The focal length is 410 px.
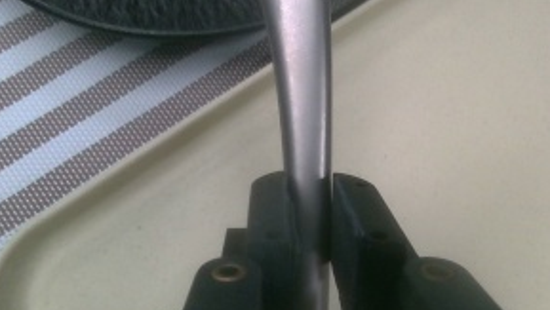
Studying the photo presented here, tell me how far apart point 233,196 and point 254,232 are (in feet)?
0.264

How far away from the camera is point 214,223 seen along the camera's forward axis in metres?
0.155

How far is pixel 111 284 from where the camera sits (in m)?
0.144

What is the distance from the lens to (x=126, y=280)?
14.5 cm

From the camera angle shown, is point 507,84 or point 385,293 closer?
point 385,293

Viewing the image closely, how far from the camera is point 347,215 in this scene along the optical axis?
0.086 m

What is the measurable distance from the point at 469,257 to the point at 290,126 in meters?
0.110

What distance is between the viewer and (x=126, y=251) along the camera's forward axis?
0.148 meters

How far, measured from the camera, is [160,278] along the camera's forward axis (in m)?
0.147

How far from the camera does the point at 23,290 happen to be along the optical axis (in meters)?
0.138

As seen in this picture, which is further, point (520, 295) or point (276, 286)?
point (520, 295)

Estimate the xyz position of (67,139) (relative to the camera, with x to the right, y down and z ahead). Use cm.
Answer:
(-8.2, -0.6, 16.2)

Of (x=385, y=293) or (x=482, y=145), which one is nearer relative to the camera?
(x=385, y=293)

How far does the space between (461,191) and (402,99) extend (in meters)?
0.046

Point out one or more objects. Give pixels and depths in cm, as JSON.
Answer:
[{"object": "handle", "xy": [301, 69], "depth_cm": 9.4}]

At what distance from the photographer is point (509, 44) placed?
196 mm

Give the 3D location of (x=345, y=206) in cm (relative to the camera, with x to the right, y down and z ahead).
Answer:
(1.5, 1.1, 8.8)

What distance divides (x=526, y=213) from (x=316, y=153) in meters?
0.124
